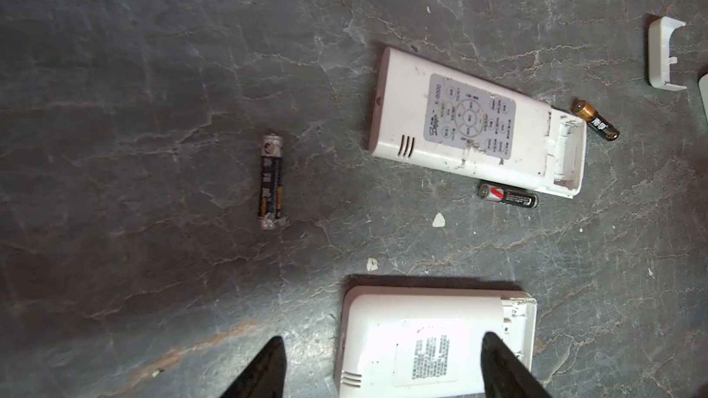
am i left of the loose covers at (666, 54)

Yep

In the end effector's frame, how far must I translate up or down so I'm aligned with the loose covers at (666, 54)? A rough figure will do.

Up 3 in

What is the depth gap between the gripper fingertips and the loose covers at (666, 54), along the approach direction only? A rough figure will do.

8 in

